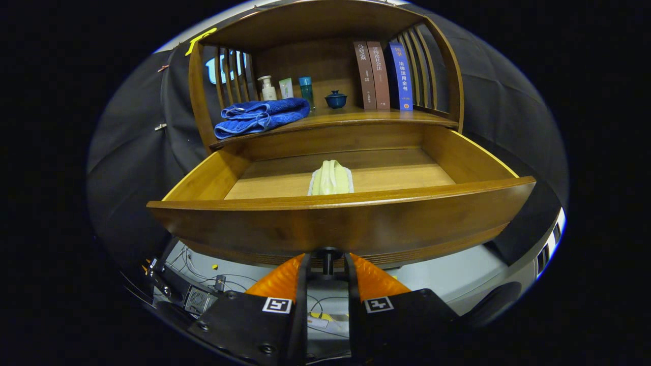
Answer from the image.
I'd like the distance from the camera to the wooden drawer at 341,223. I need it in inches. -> The distance between the lens and the wooden drawer at 341,223 is 4.8 inches.
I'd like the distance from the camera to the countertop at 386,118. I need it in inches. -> The distance between the lens and the countertop at 386,118 is 10.2 inches.
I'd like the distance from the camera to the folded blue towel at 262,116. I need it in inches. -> The distance between the lens and the folded blue towel at 262,116 is 10.9 inches.
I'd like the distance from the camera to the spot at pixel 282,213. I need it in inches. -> The distance between the lens and the spot at pixel 282,213 is 4.6 inches.
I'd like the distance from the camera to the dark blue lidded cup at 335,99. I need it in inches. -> The distance between the lens and the dark blue lidded cup at 335,99 is 16.5 inches.
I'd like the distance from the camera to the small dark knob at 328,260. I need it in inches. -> The distance between the lens and the small dark knob at 328,260 is 5.1 inches.
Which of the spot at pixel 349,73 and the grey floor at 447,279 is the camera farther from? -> Comparing the grey floor at 447,279 and the spot at pixel 349,73, the more distant object is the grey floor at 447,279.
